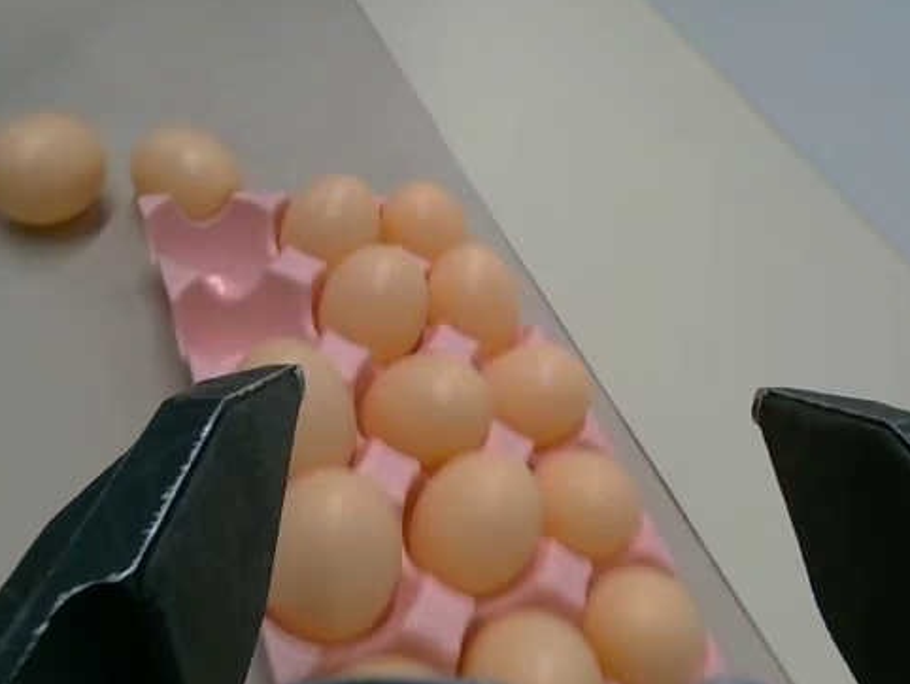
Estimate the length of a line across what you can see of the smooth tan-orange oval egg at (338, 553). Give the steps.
Physical size ≈ 4.4 cm
Opposite edges: (324, 641), (352, 473)
Size in pixels = √((352 − 324)² + (641 − 473)²) = 170 px
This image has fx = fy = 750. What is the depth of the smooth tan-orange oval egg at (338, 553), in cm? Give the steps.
Distance from the camera = focal length × physical size ÷ size in pixels = 750 × 4.4 ÷ 170 = 19.4 cm
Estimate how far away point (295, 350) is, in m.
0.23
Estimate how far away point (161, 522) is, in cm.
6.1
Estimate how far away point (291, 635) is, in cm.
19.3
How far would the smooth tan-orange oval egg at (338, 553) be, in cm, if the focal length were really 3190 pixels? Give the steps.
Distance from the camera = focal length × physical size ÷ size in pixels = 3190 × 4.4 ÷ 170 = 82.6 cm
